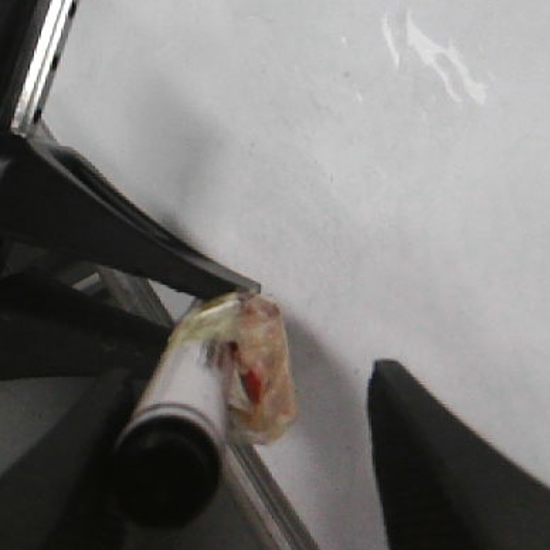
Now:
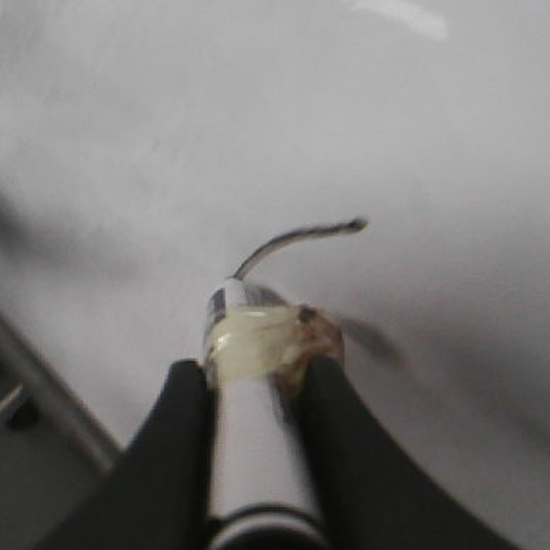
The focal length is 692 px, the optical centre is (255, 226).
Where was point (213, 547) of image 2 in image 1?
on the gripper
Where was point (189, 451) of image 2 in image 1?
on the gripper
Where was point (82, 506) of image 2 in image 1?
on the gripper
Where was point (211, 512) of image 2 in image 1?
on the gripper
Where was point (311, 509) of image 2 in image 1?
on the gripper
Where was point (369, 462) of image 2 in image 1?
on the gripper
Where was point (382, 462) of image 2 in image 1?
on the gripper
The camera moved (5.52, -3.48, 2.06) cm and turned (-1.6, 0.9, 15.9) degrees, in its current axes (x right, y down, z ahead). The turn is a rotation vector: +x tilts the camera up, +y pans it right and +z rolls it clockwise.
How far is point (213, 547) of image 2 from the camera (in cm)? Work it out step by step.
Match in image 1: it moves with the camera, so can't triangulate
Depth ≈ 6.8 cm
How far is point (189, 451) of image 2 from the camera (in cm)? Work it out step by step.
Match in image 1: it moves with the camera, so can't triangulate
Depth ≈ 8.4 cm
